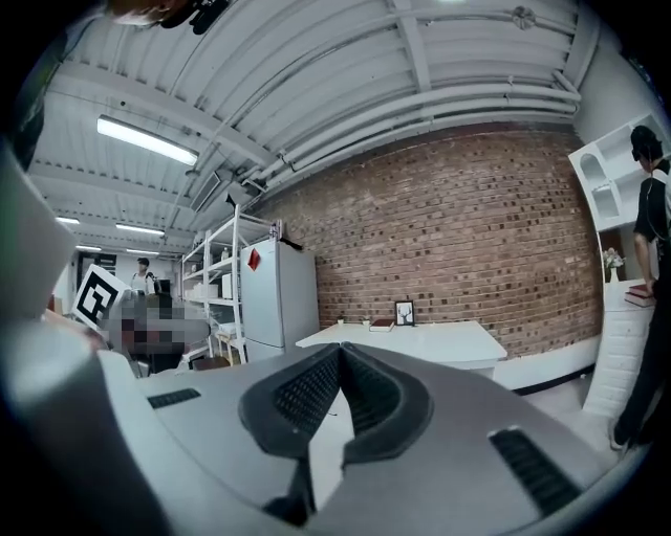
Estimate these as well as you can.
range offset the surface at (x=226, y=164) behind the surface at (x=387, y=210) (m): 0.4
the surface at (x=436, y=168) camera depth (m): 1.2
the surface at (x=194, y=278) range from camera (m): 2.3
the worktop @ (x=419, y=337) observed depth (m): 0.9
